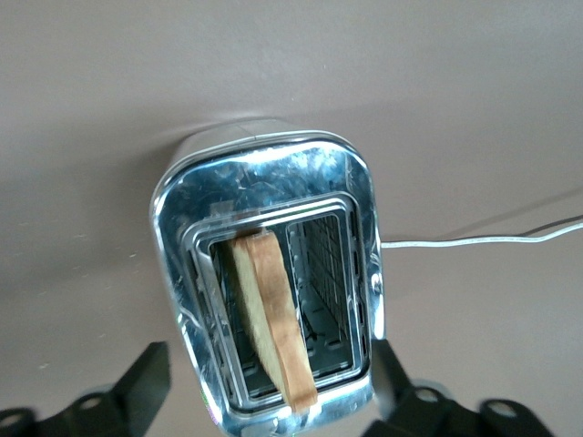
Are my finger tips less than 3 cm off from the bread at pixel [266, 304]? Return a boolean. false
